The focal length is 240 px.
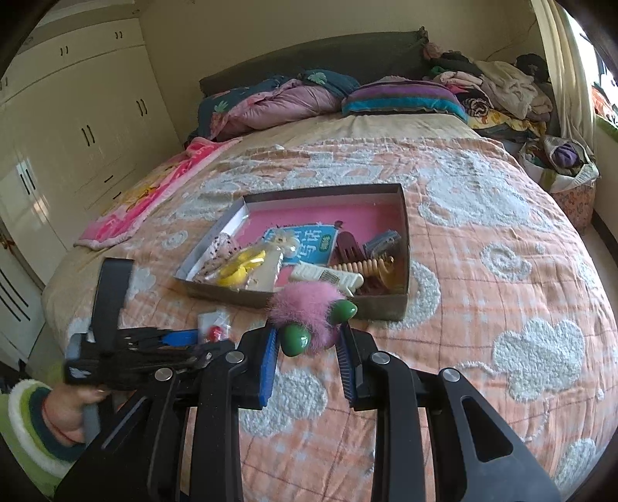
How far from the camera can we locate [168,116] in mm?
2232

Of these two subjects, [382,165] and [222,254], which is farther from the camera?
[382,165]

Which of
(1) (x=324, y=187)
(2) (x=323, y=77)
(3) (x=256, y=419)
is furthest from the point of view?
(2) (x=323, y=77)

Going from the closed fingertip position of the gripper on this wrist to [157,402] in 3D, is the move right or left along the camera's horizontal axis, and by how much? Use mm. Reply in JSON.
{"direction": "left", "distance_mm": 45}

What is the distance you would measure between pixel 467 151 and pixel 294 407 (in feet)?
2.234

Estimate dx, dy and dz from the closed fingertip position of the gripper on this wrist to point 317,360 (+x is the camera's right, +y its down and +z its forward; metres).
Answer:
(0.009, 0.067, 0.085)

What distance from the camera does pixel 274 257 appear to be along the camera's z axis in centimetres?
29.4

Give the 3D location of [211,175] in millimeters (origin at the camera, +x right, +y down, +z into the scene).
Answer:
(-333, -274, 752)

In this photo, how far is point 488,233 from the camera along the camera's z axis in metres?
0.269

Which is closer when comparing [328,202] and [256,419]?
[256,419]

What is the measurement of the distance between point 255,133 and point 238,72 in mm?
1162

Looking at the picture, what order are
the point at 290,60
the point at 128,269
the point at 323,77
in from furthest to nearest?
the point at 290,60
the point at 323,77
the point at 128,269

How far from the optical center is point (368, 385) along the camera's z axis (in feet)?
0.221

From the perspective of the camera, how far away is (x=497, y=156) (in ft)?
1.431

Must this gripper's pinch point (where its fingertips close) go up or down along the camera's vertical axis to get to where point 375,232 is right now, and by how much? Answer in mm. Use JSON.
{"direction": "up", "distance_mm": 66}

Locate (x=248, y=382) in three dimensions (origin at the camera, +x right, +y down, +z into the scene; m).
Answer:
(-0.019, 0.042, 0.067)

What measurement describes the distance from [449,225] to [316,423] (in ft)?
1.008

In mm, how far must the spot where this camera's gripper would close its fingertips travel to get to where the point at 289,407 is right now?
121

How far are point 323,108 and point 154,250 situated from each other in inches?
45.61

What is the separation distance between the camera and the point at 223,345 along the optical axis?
0.642 feet

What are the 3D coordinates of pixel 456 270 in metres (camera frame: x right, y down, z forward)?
(0.177, 0.020, 0.240)

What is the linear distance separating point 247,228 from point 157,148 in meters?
2.709

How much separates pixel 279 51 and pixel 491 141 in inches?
77.87

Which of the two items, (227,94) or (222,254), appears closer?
(222,254)

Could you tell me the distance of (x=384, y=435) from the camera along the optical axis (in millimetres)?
44

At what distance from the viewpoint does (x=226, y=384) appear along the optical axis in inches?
2.44

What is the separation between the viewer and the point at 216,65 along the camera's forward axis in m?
1.757
